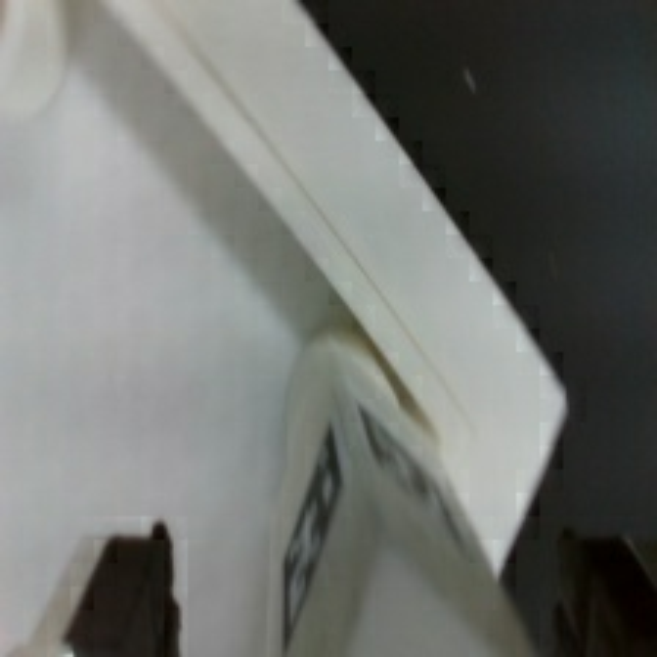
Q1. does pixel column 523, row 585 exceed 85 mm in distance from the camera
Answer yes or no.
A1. yes

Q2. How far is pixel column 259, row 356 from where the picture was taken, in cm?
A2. roughly 14.7 cm

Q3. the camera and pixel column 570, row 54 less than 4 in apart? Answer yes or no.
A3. no

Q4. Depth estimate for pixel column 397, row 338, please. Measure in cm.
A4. roughly 12.5 cm

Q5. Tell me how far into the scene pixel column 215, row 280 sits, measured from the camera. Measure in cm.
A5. roughly 14.4 cm

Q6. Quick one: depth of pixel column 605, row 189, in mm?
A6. roughly 159 mm

